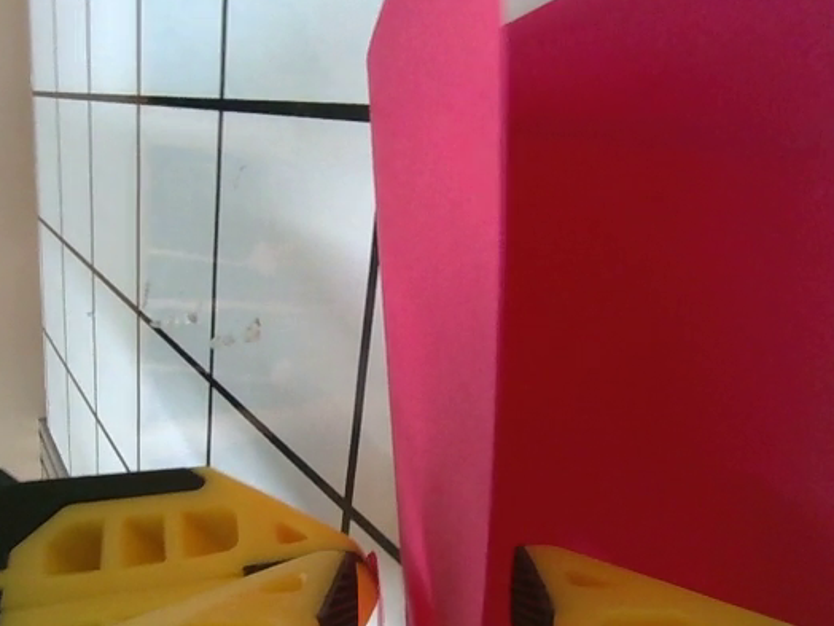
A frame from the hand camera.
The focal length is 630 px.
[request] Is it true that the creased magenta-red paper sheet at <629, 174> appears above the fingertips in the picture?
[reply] yes
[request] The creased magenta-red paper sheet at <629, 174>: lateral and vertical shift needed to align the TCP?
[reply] right: 1.1 in / up: 2.1 in
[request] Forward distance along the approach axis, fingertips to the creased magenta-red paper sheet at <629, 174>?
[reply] 1.0 in
